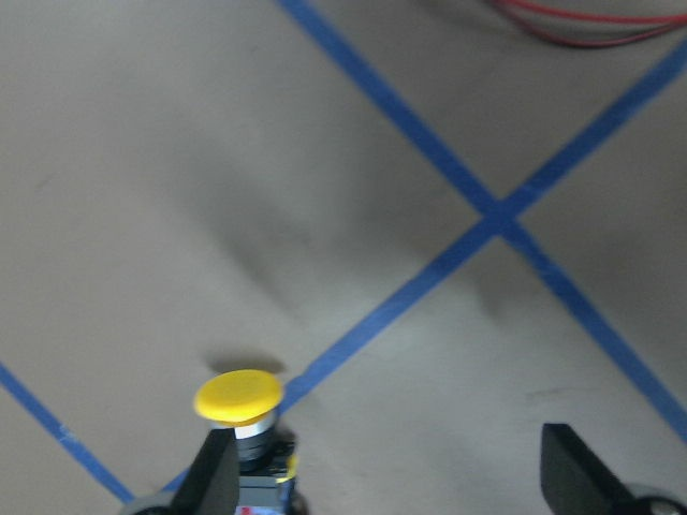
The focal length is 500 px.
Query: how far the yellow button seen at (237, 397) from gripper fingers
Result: Approximately 8.3cm
